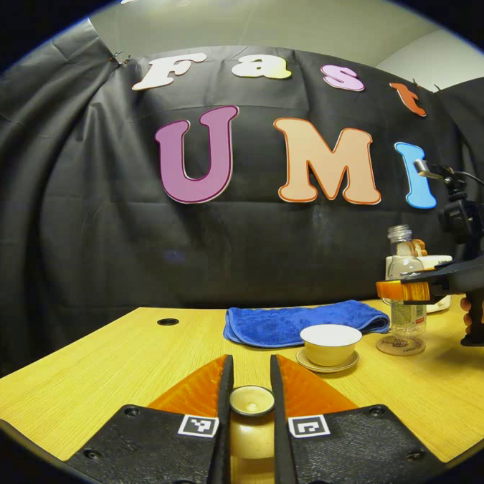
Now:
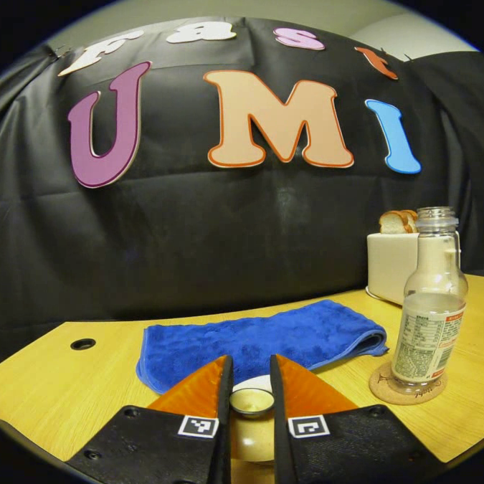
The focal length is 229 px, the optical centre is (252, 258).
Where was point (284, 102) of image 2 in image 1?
[332, 149]
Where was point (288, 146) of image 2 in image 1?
[333, 187]
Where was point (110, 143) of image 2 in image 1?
[201, 170]
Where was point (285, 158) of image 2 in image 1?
[331, 196]
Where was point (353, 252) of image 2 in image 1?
[374, 268]
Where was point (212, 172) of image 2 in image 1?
[279, 203]
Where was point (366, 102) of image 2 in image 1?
[395, 145]
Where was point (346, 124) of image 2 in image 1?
[378, 167]
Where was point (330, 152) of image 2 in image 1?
[364, 192]
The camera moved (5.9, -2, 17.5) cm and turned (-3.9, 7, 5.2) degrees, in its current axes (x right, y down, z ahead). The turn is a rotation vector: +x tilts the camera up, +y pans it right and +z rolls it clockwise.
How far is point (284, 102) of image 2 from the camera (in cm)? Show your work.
Match in image 1: (332, 149)
Lens distortion: too large to triangulate
Depth ≈ 42.1 cm
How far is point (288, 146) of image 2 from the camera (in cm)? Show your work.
Match in image 1: (333, 187)
Lens distortion: too large to triangulate
Depth ≈ 43.5 cm
